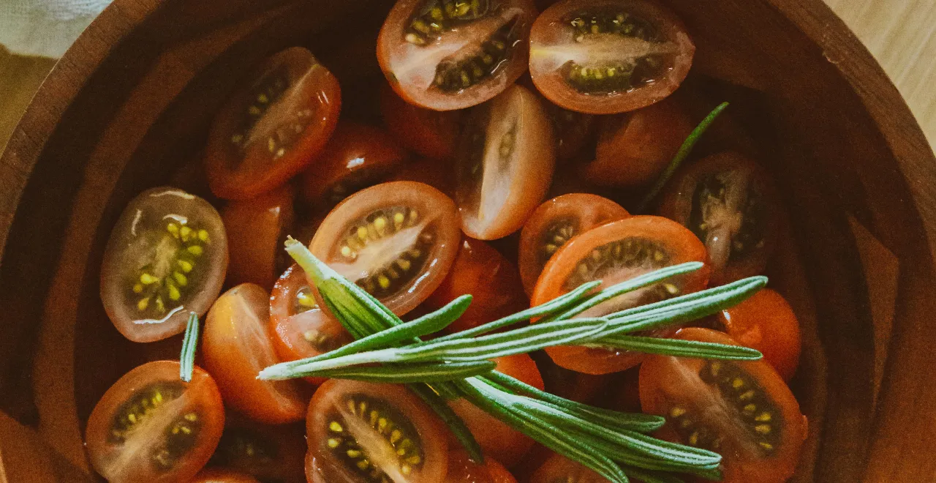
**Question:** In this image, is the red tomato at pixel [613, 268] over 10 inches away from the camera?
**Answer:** No.

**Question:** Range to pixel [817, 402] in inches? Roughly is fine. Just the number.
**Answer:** 7

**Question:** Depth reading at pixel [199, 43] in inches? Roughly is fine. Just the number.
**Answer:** 6

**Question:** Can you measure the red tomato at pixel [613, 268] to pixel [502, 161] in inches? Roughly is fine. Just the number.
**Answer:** 1

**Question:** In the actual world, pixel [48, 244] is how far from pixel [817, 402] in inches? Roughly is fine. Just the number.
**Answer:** 5

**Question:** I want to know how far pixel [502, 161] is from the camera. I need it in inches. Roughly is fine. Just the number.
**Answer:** 6

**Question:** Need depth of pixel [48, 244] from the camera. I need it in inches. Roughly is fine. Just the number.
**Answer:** 6

